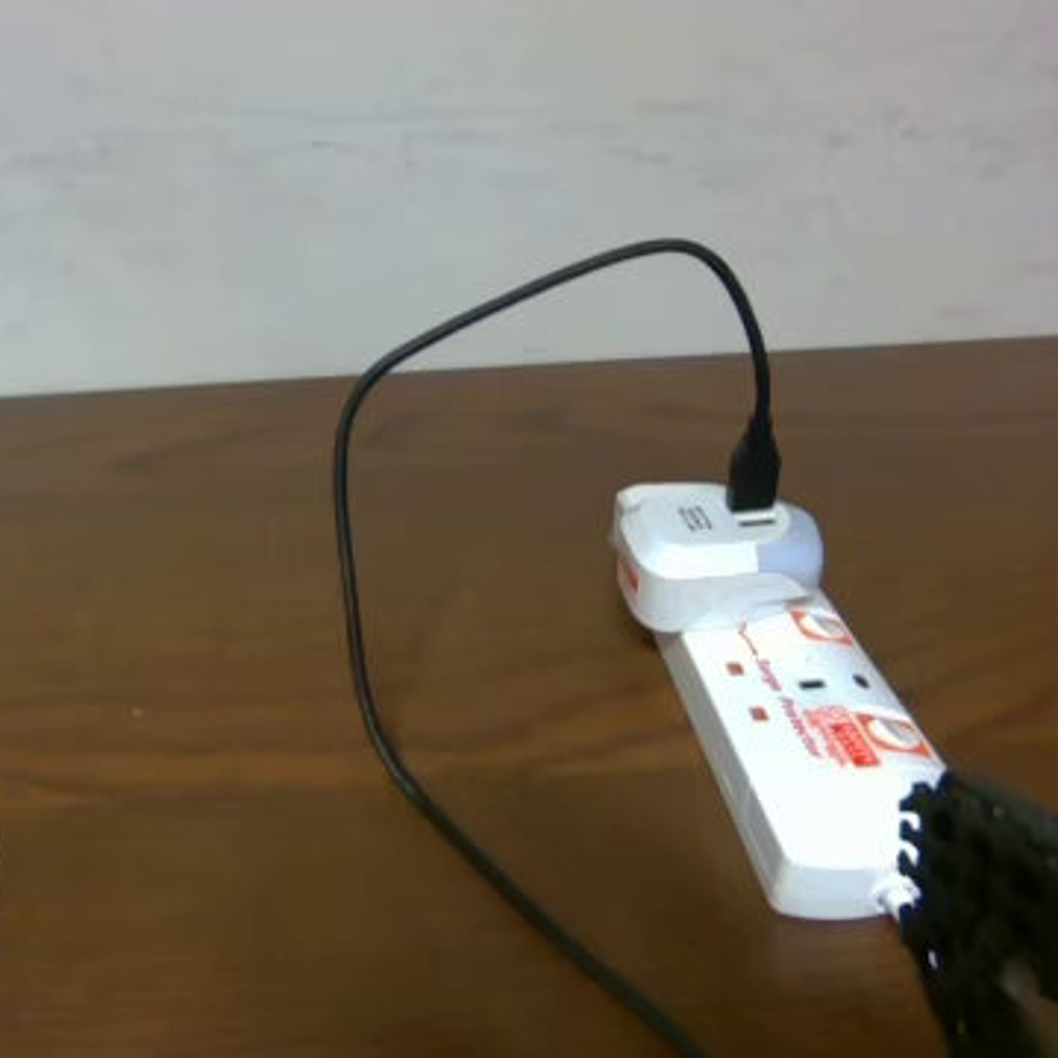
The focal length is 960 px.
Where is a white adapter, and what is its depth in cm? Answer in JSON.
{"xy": [818, 747], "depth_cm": 28.2}
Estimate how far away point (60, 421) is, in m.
0.579
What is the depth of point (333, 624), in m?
0.392
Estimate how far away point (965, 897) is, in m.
0.081
